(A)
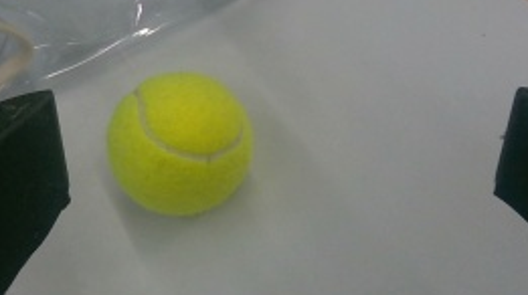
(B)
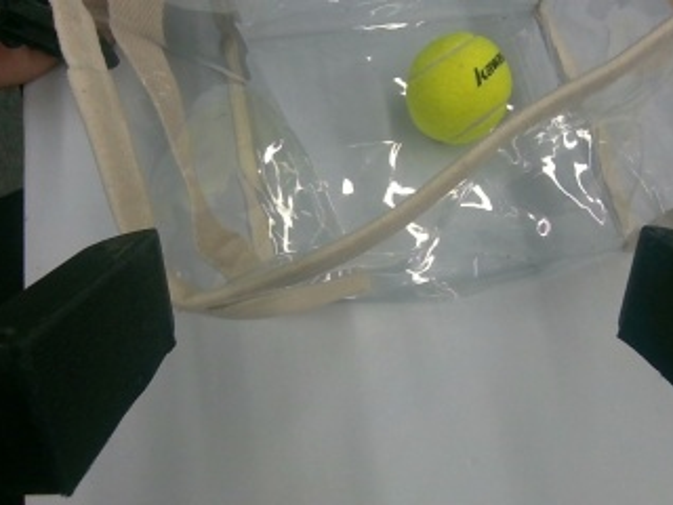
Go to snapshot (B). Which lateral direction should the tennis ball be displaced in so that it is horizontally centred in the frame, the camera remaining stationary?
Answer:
Left.
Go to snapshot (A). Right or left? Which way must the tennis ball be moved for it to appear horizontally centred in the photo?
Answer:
Right.
